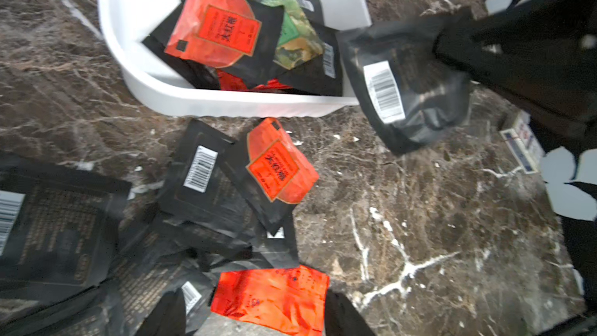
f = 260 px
- how much do we shift the wrist sideways to center the fingers on the barcode at [0, 215]
Give it in mm.
- It's 161 millimetres to the left.
- The red bag at [277, 300] left of the gripper? Write 1 for yes and 0 for no.
- 0
